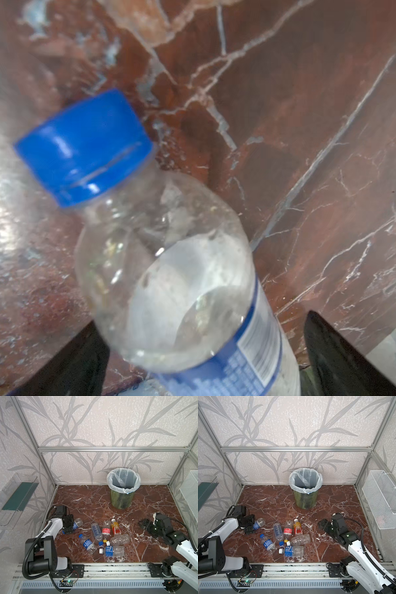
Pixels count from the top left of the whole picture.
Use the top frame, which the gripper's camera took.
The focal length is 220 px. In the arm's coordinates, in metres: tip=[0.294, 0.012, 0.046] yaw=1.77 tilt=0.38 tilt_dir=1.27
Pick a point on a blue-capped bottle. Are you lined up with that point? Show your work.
Blue-capped bottle: pixel (164, 274)
Where the gripper would land: (204, 325)
Offset right in the picture ≈ -0.013 m
Offset up in the picture ≈ 0.047 m
Picture right, in the arm's axes = (cos(yaw), sin(yaw)) = (cos(1.77), sin(1.77)) = (-0.198, 0.980)
Picture up, in the arm's axes = (-sin(yaw), cos(yaw)) = (-0.980, -0.198)
Move = offset right × picture right + offset up × picture up = -0.013 × (-0.198, 0.980) + 0.047 × (-0.980, -0.198) = (-0.043, -0.022) m
Target = tip + move = (0.294, 0.012) + (-0.043, -0.022) = (0.251, -0.010) m
Length of the move = √((-0.043)² + (-0.022)²) = 0.048 m
Lined up (within 0.02 m)? 0.048 ≥ 0.02, so no
